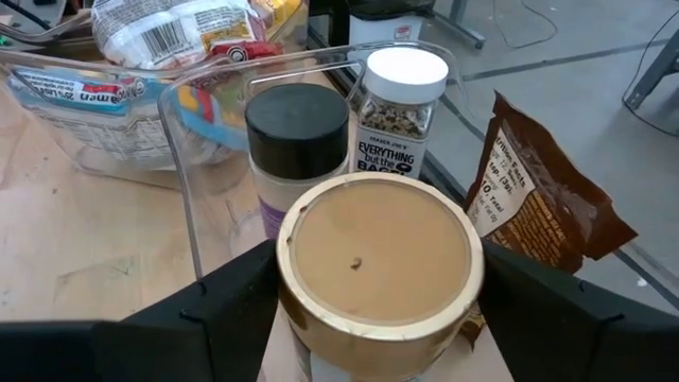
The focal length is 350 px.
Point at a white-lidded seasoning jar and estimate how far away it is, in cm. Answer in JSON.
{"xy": [402, 106], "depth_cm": 18.3}
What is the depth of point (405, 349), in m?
0.082
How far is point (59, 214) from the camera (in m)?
0.245
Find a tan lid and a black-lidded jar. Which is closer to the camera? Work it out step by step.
Tan lid: at (377, 255), depth ~ 9.8 cm
Black-lidded jar: at (298, 132), depth ~ 13.6 cm
Depths: 9.8 < 13.6
Closer: tan lid
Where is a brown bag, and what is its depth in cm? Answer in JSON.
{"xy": [541, 191], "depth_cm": 12.4}
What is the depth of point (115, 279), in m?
0.212
